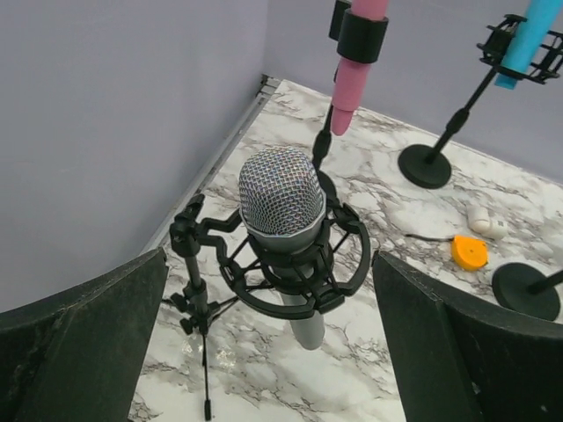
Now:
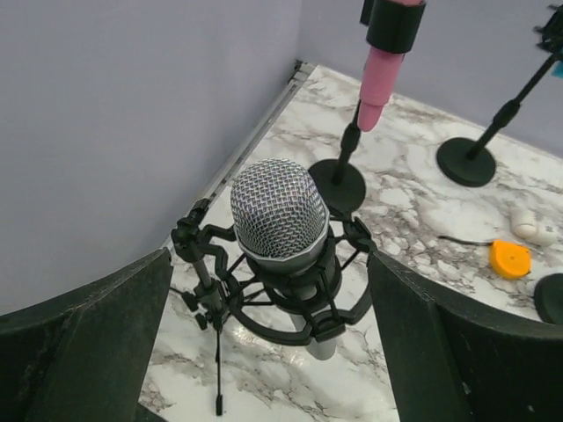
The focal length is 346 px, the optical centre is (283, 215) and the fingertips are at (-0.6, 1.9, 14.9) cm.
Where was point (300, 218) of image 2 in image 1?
[305, 196]
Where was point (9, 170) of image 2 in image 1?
out of view
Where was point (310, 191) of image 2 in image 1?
[311, 172]
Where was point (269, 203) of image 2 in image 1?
[279, 183]
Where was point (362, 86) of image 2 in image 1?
[334, 94]
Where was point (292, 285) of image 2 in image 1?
[295, 262]
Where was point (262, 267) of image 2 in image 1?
[266, 248]
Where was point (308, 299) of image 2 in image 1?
[307, 278]
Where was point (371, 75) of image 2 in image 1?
[343, 82]
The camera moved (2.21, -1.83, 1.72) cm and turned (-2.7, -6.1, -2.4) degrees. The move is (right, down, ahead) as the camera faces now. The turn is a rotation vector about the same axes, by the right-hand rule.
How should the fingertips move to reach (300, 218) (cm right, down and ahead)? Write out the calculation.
Same point in image 1: (305, 196)
Lens distortion: small
Without the rotation = (305, 196) rotated by (2.7, 6.1, 2.4) degrees = (344, 181)
Disparity in x = 344 - 300 = 44 px
Pixels from centre = 344 - 283 = 61 px
Depth = (focal length * move right - pixels from centre * move ahead) / disparity = (346 * 2.21 - 61 * 1.72) / 44 = (764.66 - 104.92) / 44 = 659.74 / 44 = 15.0 cm
Right of the camera = (x - centre x) * depth / focal length = (300 - 283) * 15.0 / 346 = 0.7 cm
Down from the camera = (y - centre y) * depth / focal length = (218 - 215) * 15.0 / 346 = 0.1 cm
Offset = (right, down, depth) - fingertips = (0.7, 0.1, 15.0) - (-0.6, 1.9, 14.9) = (1.3, -1.8, 0.1) cm
Is that point where the fingertips would close? maybe
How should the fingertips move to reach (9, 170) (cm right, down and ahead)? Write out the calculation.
Same point in image 1: out of view, so can't triangulate
Depth: about 27.2 cm
Right of the camera: about -21.9 cm
Down from the camera: about -3.5 cm
Offset = (right, down, depth) - fingertips = (-21.9, -3.5, 27.2) - (-0.6, 1.9, 14.9) = (-21.3, -5.4, 12.3) cm
Is that point where the fingertips would close? no
